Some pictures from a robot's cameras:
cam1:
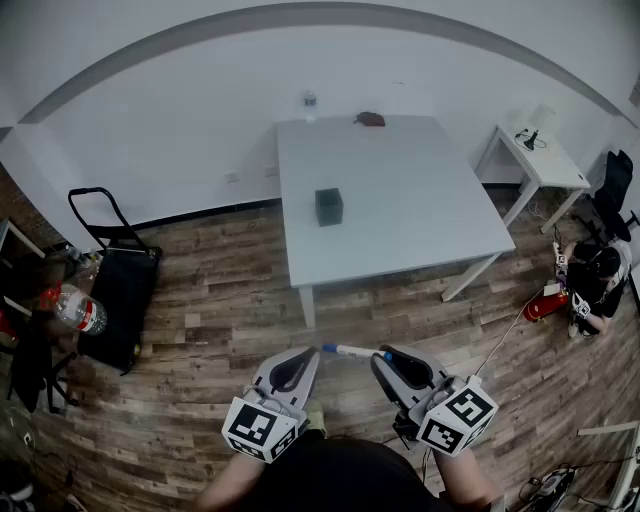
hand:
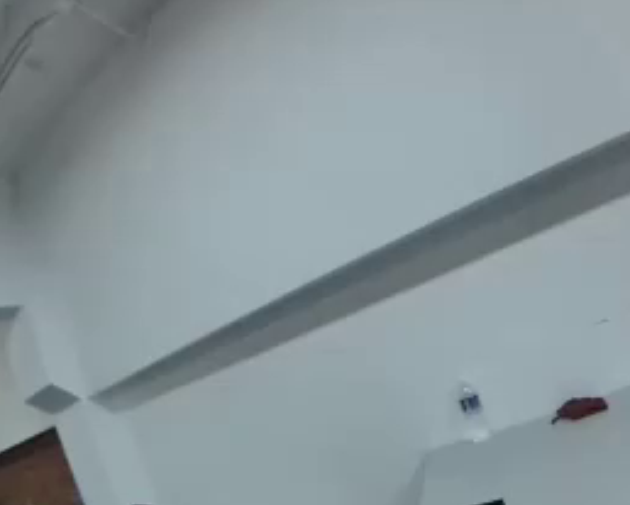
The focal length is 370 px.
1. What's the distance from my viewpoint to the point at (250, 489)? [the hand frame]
1.41 m
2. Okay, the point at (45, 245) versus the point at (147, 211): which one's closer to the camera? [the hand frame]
The point at (147, 211)
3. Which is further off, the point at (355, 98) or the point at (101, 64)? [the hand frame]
The point at (101, 64)
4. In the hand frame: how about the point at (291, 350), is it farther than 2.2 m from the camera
Nope
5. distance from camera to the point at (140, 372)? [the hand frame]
1.50 m
